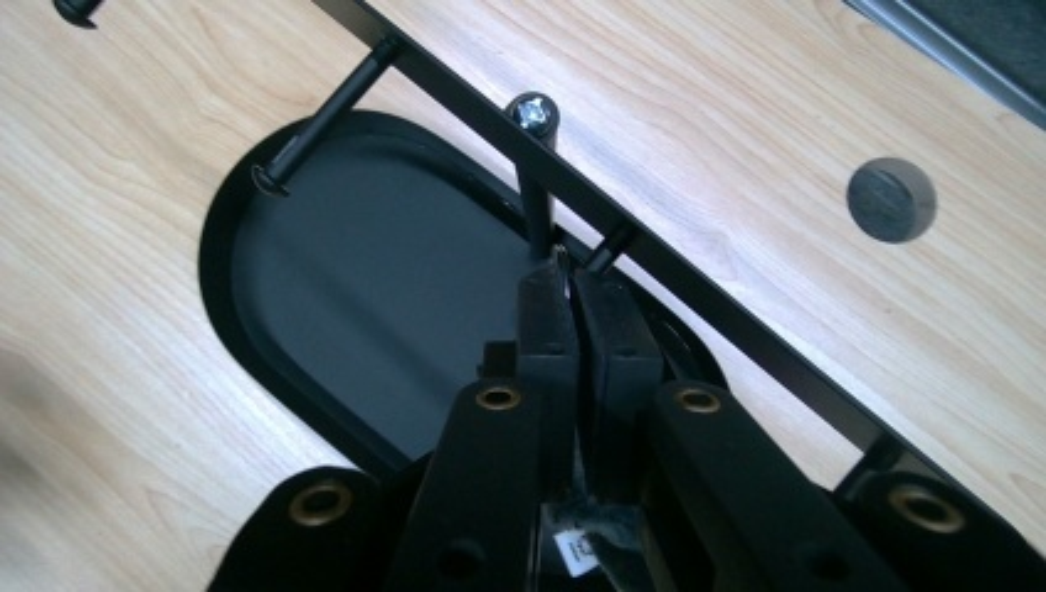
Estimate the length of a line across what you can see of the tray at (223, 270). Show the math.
Actual span ~ 16.6 cm
Edge pixels: (272, 392), (447, 147)
Apparent span = sqrt((447 - 272)**2 + (392 - 147)**2) = 301 px
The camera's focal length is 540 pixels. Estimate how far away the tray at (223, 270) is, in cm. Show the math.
Depth = focal length * actual span / apparent span = 540 * 16.6 / 301 = 29.8 cm
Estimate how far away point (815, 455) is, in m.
0.282
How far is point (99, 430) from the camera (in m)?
0.292
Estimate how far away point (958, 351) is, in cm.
28.9
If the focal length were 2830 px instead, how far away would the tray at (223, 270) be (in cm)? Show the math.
Depth = focal length * actual span / apparent span = 2830 * 16.6 / 301 = 156.1 cm
